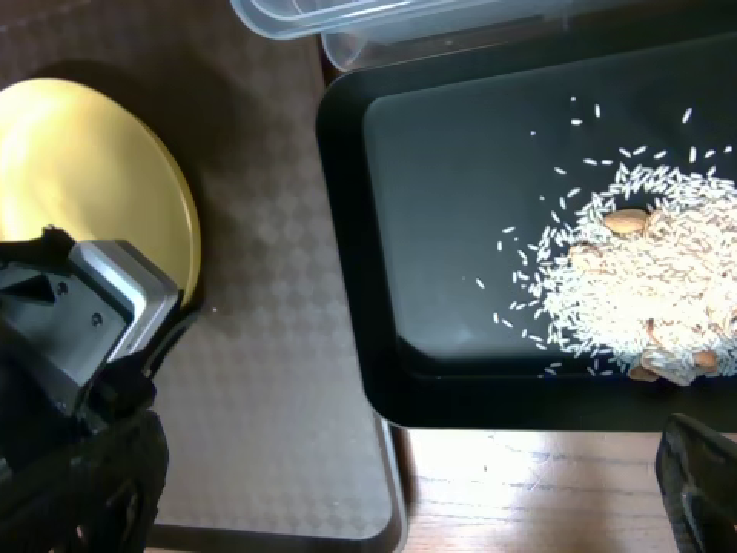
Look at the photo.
- Is the yellow plate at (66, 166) right of the gripper or left of it?
= left
- How far is the black tray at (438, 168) from where the picture was taken, in cm?
= 26.9
- What distance separates the yellow plate from the camera, in cm?
= 32.8
